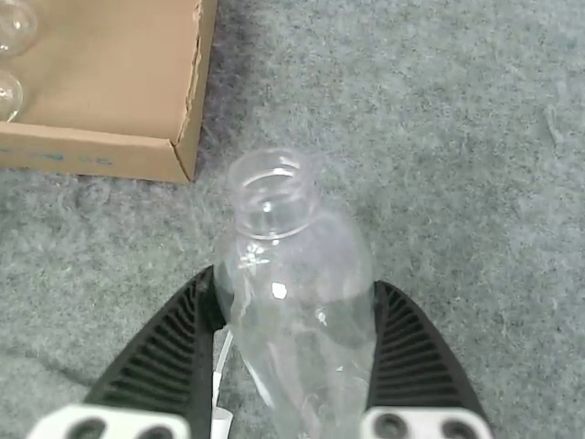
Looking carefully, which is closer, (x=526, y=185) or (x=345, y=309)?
(x=345, y=309)

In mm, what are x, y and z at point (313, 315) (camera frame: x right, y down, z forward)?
(4, 30, 129)

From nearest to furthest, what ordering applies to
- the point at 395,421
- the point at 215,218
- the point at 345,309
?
the point at 395,421
the point at 345,309
the point at 215,218

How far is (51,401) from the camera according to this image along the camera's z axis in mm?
201

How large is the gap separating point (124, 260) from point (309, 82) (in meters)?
0.15

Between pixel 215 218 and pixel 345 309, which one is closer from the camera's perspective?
pixel 345 309

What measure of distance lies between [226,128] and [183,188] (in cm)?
4.5

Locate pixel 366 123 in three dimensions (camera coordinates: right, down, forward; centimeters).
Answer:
(4.0, -6.0, 25.4)

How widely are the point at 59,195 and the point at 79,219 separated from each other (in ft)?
0.06

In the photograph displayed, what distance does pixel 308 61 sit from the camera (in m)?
0.26

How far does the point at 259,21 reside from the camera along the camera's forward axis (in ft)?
0.88

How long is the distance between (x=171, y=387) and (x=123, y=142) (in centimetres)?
13.0

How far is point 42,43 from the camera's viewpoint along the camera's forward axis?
0.806 ft

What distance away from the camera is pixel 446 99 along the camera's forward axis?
0.865 feet

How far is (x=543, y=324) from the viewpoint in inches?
9.18

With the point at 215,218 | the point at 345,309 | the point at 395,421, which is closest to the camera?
the point at 395,421

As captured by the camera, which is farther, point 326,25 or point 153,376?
point 326,25

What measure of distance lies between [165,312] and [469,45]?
263 millimetres

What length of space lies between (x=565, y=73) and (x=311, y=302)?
260 mm

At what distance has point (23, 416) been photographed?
0.649ft

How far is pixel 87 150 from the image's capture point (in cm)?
19.4

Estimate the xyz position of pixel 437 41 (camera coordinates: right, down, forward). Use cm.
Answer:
(9.0, -11.9, 27.4)

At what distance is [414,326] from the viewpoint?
0.11 metres
